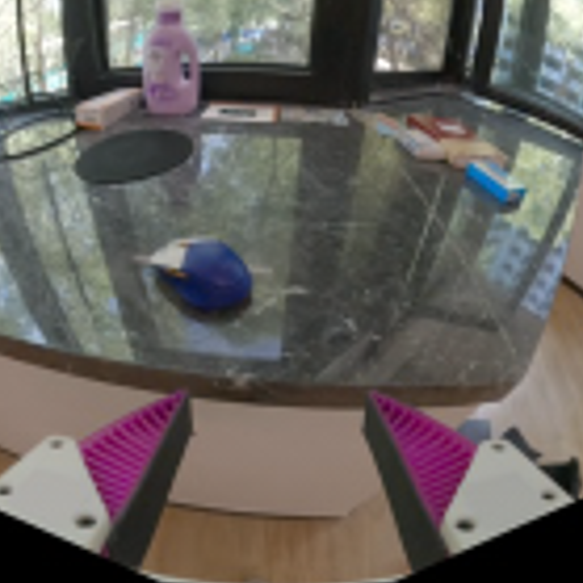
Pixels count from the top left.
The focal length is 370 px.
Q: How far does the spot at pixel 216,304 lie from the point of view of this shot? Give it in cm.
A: Around 32.9 cm.
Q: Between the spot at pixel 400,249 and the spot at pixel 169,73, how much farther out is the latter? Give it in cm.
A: Around 20.8 cm.
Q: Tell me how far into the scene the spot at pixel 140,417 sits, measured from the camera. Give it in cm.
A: Around 12.0 cm.
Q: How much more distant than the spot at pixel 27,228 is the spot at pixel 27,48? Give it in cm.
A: Around 23.9 cm.
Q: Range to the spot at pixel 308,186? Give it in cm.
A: Around 51.4 cm.
